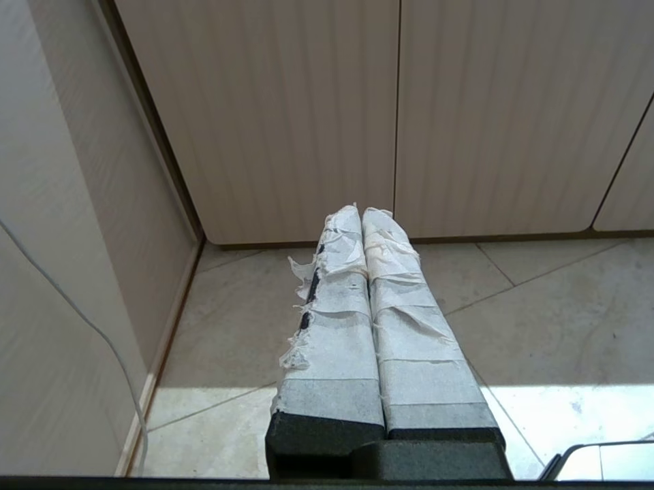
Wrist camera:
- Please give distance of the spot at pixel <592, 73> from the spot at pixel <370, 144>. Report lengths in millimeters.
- about 369 mm
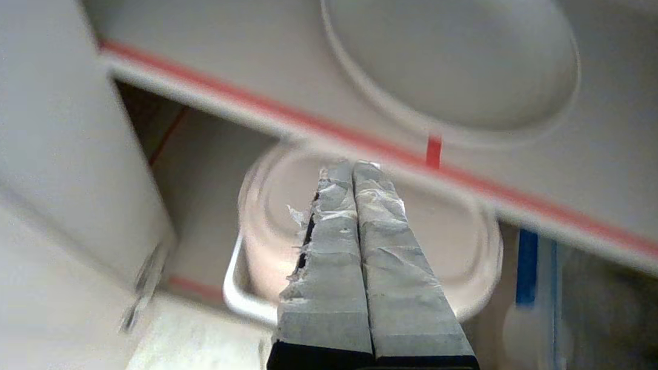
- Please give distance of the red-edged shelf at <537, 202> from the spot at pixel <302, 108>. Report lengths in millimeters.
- about 176 mm
